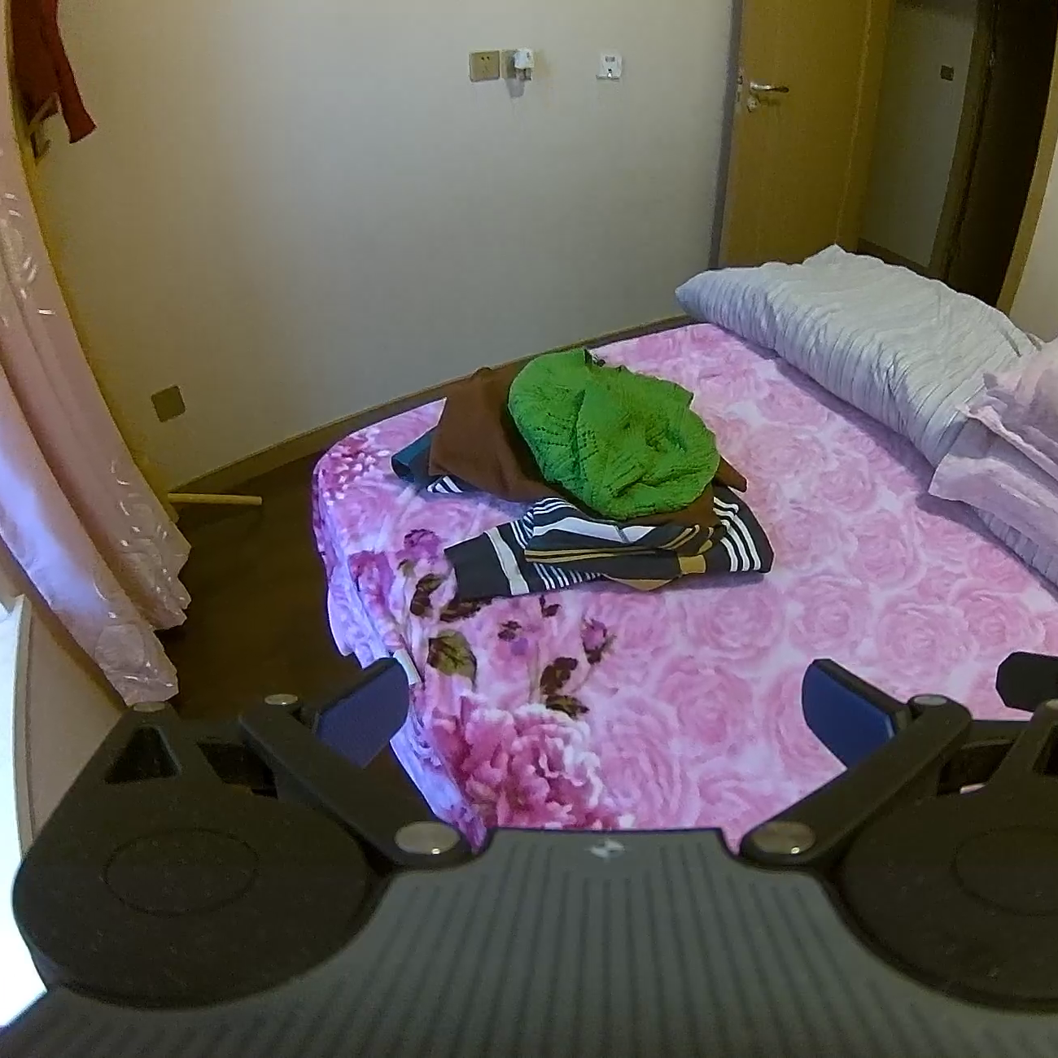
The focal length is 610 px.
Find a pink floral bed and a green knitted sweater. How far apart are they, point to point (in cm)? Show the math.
Pink floral bed: pixel (787, 636), depth ≈ 68.0 cm
Green knitted sweater: pixel (616, 440), depth ≈ 77.3 cm
Gap across the image ≈ 30.9 cm
Depth gap = 77.3 - 68.0 = 9.3 cm
Total distance = √(gap across the image² + depth gap²) = √(30.9² + 9.3²) = 32.3 cm
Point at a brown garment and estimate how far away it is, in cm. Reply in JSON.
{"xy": [478, 432], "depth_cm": 77.8}
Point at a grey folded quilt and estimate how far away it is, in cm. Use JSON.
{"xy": [868, 334], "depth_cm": 95.3}
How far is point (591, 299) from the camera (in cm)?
196.6
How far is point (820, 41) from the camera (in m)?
1.51
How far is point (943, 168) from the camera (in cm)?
253.1
